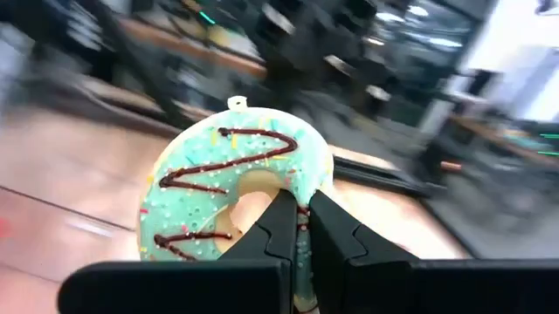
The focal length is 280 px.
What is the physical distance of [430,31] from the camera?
4.022m

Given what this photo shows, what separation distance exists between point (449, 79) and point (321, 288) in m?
4.735

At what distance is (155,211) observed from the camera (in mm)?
99

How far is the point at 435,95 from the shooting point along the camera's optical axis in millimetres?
4062

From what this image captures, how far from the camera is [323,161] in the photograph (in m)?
0.102

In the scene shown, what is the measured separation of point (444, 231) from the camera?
53.0 cm

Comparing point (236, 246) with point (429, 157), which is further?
point (429, 157)

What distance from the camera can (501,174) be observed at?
2.983m

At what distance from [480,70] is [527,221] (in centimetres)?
192.2

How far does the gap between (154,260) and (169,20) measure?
1.701 metres

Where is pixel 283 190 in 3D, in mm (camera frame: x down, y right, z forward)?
(13, 2, 104)

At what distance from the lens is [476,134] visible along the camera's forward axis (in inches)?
125.86

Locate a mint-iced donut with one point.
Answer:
[233,187]

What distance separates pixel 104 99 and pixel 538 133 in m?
4.032

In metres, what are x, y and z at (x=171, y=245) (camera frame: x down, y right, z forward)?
(0.031, -0.037, 0.099)

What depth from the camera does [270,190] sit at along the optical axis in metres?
0.104

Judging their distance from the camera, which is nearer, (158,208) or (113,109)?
(158,208)

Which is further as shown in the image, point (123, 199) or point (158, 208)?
point (123, 199)
